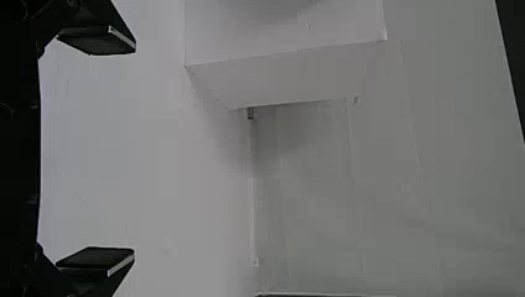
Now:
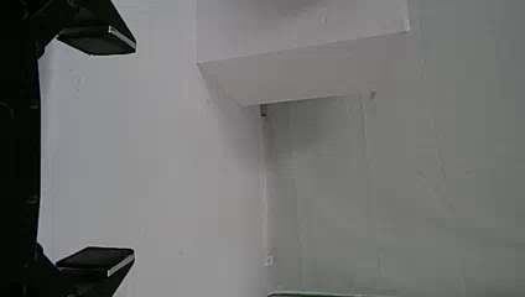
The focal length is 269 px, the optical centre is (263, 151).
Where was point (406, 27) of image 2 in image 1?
[384, 37]
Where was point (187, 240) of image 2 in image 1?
[174, 240]
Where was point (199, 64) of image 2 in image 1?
[188, 68]
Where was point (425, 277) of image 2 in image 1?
[406, 276]
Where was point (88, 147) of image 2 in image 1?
[77, 146]
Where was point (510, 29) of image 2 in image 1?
[483, 40]
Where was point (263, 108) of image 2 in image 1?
[250, 111]
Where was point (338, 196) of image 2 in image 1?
[323, 198]
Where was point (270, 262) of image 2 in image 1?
[256, 264]
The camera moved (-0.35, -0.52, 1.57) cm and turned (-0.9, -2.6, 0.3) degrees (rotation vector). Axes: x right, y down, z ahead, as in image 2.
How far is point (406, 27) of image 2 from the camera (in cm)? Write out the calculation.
In image 1: (384, 37)
Lens distortion: small
Without the rotation = (384, 37) rotated by (0.9, 2.6, -0.3) degrees = (399, 29)
Disparity in x = 399 - 406 = -7 px, too small to triangulate
Depth by eye: about 44.9 cm
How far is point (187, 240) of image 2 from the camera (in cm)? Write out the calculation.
In image 1: (174, 240)
Lens distortion: small
Without the rotation = (174, 240) rotated by (0.9, 2.6, -0.3) degrees = (188, 235)
Disparity in y = 235 - 240 = -5 px, too small to triangulate
Depth by eye: about 45.3 cm
